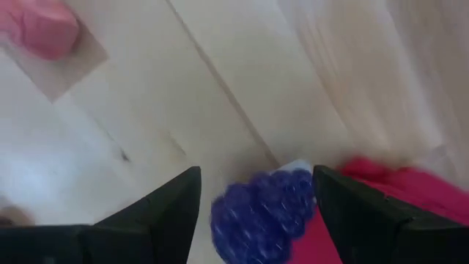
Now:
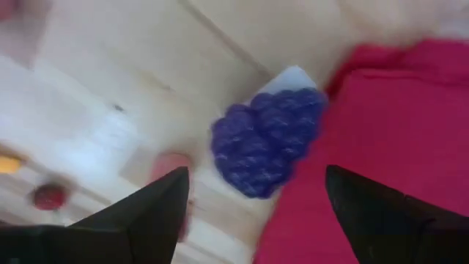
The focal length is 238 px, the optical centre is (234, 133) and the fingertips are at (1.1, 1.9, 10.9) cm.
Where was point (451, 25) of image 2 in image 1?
[422, 158]
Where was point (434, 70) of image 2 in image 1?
[412, 193]
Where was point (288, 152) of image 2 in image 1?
[285, 231]
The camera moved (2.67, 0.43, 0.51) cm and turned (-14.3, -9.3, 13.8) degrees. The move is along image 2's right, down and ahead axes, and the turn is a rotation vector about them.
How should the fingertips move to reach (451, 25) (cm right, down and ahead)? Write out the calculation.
Same point in image 1: (422, 158)
Lens distortion: small
Without the rotation = (422, 158) rotated by (14.3, 9.3, -13.8) degrees = (495, 37)
Shift in x = 495 − 451 = 44 px
Pixels from centre = 495 − 234 = 261 px
Depth = (focal length × move right − pixels from centre × move ahead) ÷ shift = (238 × 2.67 − 261 × 0.51) ÷ 44 = (635.46 − 133.11) ÷ 44 = 502.35 ÷ 44 = 11.4 cm
Right of the camera = (x − centre x) × depth ÷ focal length = (451 − 234) × 11.4 ÷ 238 = 10.4 cm
Down from the camera = (y − centre y) × depth ÷ focal length = (25 − 133) × 11.4 ÷ 238 = -5.2 cm
From the fingertips = (right, down, depth) − fingertips = (10.4, -5.2, 11.4) − (1.1, 1.9, 10.9) = (9.3, -7.1, 0.5) cm
Between the fingers? no
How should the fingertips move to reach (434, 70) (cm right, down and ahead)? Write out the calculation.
Same point in image 1: (412, 193)
Lens distortion: small
Without the rotation = (412, 193) rotated by (14.3, 9.3, -13.8) degrees = (482, 82)
Shift in x = 482 − 434 = 48 px
Pixels from centre = 482 − 234 = 248 px
Depth = (focal length × move right − pixels from centre × move ahead) ÷ shift = (238 × 2.67 − 248 × 0.51) ÷ 48 = (635.46 − 126.48) ÷ 48 = 508.98 ÷ 48 = 10.6 cm
Right of the camera = (x − centre x) × depth ÷ focal length = (434 − 234) × 10.6 ÷ 238 = 8.9 cm
Down from the camera = (y − centre y) × depth ÷ focal length = (70 − 133) × 10.6 ÷ 238 = -2.8 cm
From the fingertips = (right, down, depth) − fingertips = (8.9, -2.8, 10.6) − (1.1, 1.9, 10.9) = (7.8, -4.7, -0.3) cm
Between the fingers? no
